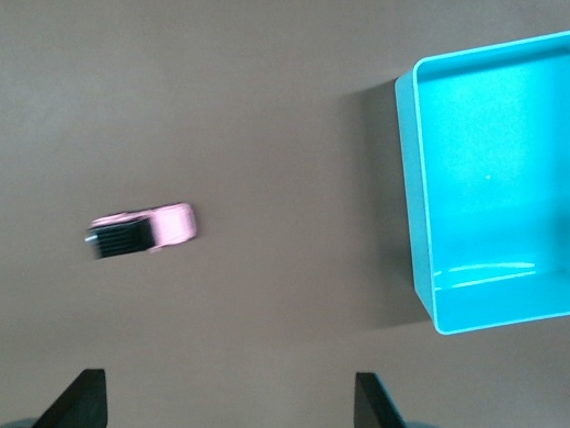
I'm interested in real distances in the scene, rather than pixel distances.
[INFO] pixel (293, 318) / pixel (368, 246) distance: 0.151 metres
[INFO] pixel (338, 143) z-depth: 0.563 metres
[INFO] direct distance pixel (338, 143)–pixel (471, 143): 0.176 metres
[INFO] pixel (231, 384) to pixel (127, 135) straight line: 0.394 metres
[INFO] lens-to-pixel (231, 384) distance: 0.637 metres
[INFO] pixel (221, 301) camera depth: 0.605 metres
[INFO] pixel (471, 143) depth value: 0.571 metres
